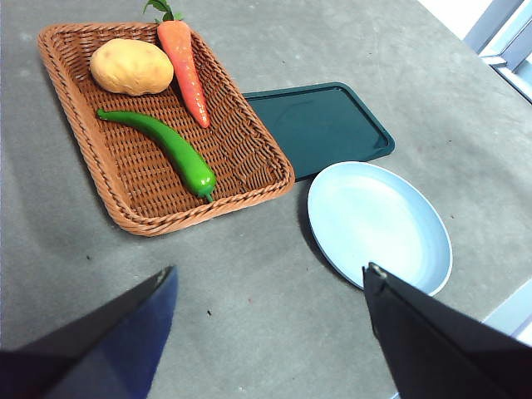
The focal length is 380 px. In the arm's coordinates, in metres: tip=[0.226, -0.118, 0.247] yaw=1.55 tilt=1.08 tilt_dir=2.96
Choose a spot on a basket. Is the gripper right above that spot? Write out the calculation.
Basket: pixel (125, 212)
Going straight down, the gripper lands: below the picture
Error right in the picture ≈ -0.080 m
Error up in the picture ≈ 0.132 m
Picture right, in the arm's axes = (cos(yaw), sin(yaw)) = (cos(1.55), sin(1.55)) = (0.021, 1.000)
Picture up, in the arm's axes = (-sin(yaw), cos(yaw)) = (-1.000, 0.021)
Move = error right * picture right + error up * picture up = -0.080 * (0.021, 1.000) + 0.132 * (-1.000, 0.021) = (-0.134, -0.077) m
New position = tip + move = (0.226, -0.118) + (-0.134, -0.077) = (0.092, -0.195) m
Length of the move = sqrt((-0.134)^2 + (-0.077)^2) = 0.155 m
Lined up (within 0.02 m)? 0.155 >= 0.02, so no
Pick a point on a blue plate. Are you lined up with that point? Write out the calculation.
Blue plate: pixel (432, 250)
Going straight down, the gripper lands: below the picture
Error right in the picture ≈ 0.279 m
Error up in the picture ≈ 0.194 m
Picture right, in the arm's axes = (cos(yaw), sin(yaw)) = (cos(1.55), sin(1.55)) = (0.021, 1.000)
Picture up, in the arm's axes = (-sin(yaw), cos(yaw)) = (-1.000, 0.021)
Move = error right * picture right + error up * picture up = 0.279 * (0.021, 1.000) + 0.194 * (-1.000, 0.021) = (-0.188, 0.283) m
New position = tip + move = (0.226, -0.118) + (-0.188, 0.283) = (0.038, 0.165) m
Length of the move = sqrt((-0.188)^2 + 0.283^2) = 0.340 m
Lined up (within 0.02 m)? 0.340 >= 0.02, so no
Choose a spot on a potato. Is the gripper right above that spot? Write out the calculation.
Potato: pixel (131, 67)
Going straight down, the gripper lands: below the picture
Error right in the picture ≈ -0.118 m
Error up in the picture ≈ 0.323 m
Picture right, in the arm's axes = (cos(yaw), sin(yaw)) = (cos(1.55), sin(1.55)) = (0.021, 1.000)
Picture up, in the arm's axes = (-sin(yaw), cos(yaw)) = (-1.000, 0.021)
Move = error right * picture right + error up * picture up = -0.118 * (0.021, 1.000) + 0.323 * (-1.000, 0.021) = (-0.325, -0.111) m
New position = tip + move = (0.226, -0.118) + (-0.325, -0.111) = (-0.099, -0.229) m
Length of the move = sqrt((-0.325)^2 + (-0.111)^2) = 0.343 m
Lined up (within 0.02 m)? 0.343 >= 0.02, so no
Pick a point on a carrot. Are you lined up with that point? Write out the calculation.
Carrot: pixel (184, 62)
Going straight down, the gripper lands: below the picture
Error right in the picture ≈ -0.065 m
Error up in the picture ≈ 0.363 m
Picture right, in the arm's axes = (cos(yaw), sin(yaw)) = (cos(1.55), sin(1.55)) = (0.021, 1.000)
Picture up, in the arm's axes = (-sin(yaw), cos(yaw)) = (-1.000, 0.021)
Move = error right * picture right + error up * picture up = -0.065 * (0.021, 1.000) + 0.363 * (-1.000, 0.021) = (-0.364, -0.057) m
New position = tip + move = (0.226, -0.118) + (-0.364, -0.057) = (-0.138, -0.175) m
Length of the move = sqrt((-0.364)^2 + (-0.057)^2) = 0.368 m
Lined up (within 0.02 m)? 0.368 >= 0.02, so no
